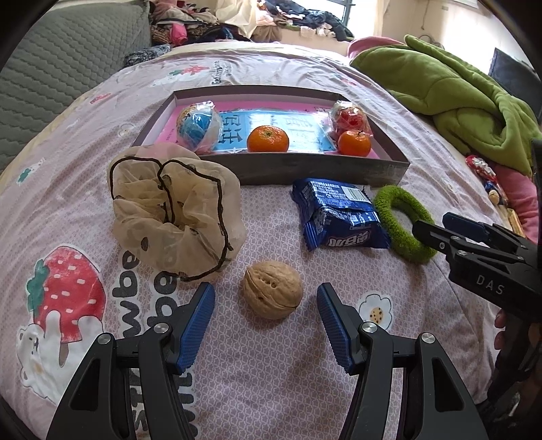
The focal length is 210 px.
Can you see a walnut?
yes
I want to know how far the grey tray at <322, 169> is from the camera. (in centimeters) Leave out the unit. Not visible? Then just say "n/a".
18.0
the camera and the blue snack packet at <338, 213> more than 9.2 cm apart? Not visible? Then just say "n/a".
yes
